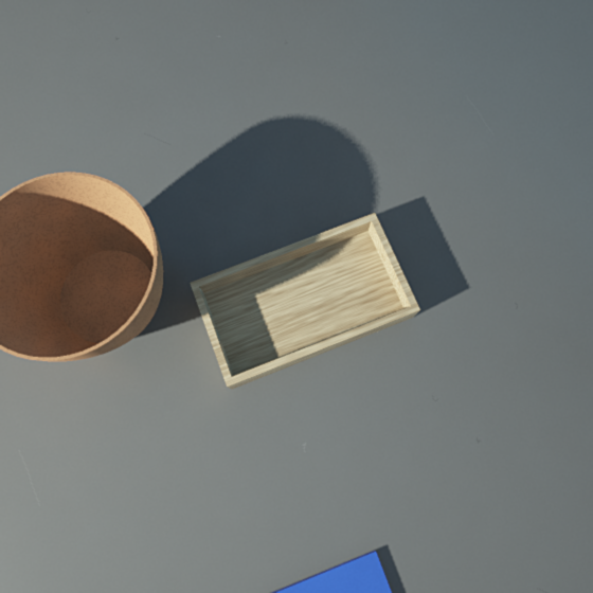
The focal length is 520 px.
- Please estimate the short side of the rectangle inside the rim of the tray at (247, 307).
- 2.1 inches
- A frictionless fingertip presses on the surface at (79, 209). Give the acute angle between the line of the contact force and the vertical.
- 75°
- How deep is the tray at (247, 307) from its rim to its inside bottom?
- 0.6 inches
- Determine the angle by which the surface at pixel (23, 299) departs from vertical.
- 18°
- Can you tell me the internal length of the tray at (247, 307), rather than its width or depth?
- 4.0 inches
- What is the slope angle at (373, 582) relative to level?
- 0°
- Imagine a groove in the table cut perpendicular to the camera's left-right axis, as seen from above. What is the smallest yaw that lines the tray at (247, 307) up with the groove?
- 72°
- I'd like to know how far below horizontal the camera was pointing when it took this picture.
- 76°
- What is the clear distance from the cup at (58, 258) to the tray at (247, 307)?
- 0.6 inches
